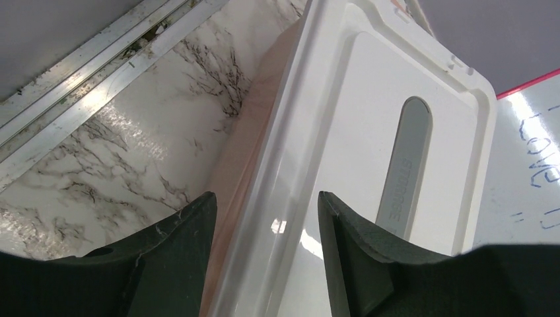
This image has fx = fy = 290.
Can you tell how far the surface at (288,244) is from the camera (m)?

The depth of the surface at (288,244) is 0.17 m.

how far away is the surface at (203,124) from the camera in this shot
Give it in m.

The camera is separated from the surface at (203,124) by 0.31 m.

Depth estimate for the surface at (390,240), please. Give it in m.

The surface at (390,240) appears at a camera distance of 0.08 m.

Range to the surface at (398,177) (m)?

The camera is separated from the surface at (398,177) by 0.21 m.

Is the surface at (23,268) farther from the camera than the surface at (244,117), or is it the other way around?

Of the surface at (23,268) and the surface at (244,117), the one sitting further away is the surface at (244,117).

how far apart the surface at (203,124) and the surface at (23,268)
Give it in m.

The real-world distance between the surface at (203,124) and the surface at (23,268) is approximately 0.28 m.

